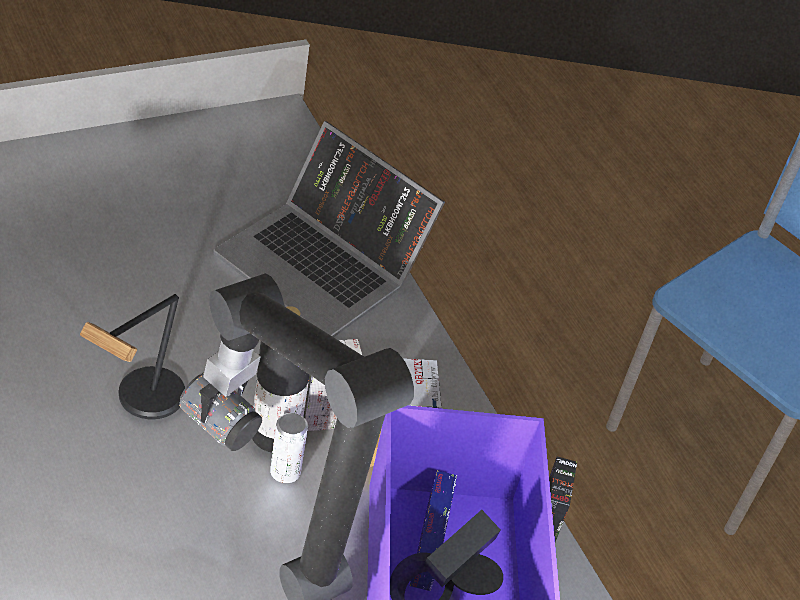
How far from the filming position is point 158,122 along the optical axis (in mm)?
2985

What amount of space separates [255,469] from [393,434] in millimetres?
267

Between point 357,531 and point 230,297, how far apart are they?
57.2 cm

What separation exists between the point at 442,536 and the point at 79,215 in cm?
104.6

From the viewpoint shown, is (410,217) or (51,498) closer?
(51,498)

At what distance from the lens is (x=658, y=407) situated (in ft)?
11.390

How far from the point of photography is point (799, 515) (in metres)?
3.293

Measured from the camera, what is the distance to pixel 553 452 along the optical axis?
3319 millimetres

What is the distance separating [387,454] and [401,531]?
22.4cm

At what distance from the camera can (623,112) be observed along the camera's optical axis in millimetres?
4330

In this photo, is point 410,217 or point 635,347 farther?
point 635,347

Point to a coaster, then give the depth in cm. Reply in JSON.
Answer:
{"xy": [479, 576], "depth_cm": 211.2}

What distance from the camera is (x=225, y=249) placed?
272.3cm

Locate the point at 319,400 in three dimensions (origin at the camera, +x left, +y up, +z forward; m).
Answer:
(0.140, -0.175, 2.391)

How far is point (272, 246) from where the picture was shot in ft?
9.013

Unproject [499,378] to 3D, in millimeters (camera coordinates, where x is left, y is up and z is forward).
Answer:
(-251, -198, 3462)

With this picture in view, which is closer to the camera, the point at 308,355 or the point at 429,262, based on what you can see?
the point at 308,355

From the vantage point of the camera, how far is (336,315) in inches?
103.98

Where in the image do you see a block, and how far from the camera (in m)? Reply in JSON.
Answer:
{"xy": [461, 548], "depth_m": 2.059}
